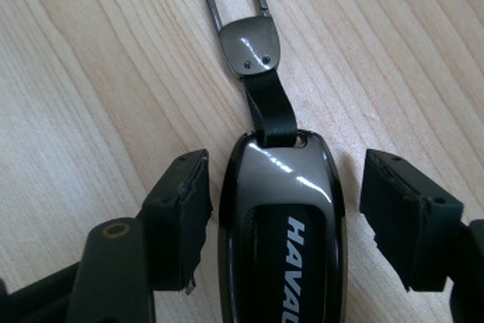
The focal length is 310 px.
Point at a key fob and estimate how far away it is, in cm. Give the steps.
Position in the image: (282, 212)
Endpoints: (220, 226), (344, 226)
Span in pixels = 344 − 220 = 124 px
Real span ≈ 3.9 cm
Distance from the camera = focal length × real span ÷ span in pixels = 310 × 3.9 ÷ 124 = 9.8 cm
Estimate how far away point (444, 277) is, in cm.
6.9
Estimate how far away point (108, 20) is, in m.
0.11
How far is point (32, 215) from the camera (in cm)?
10.9
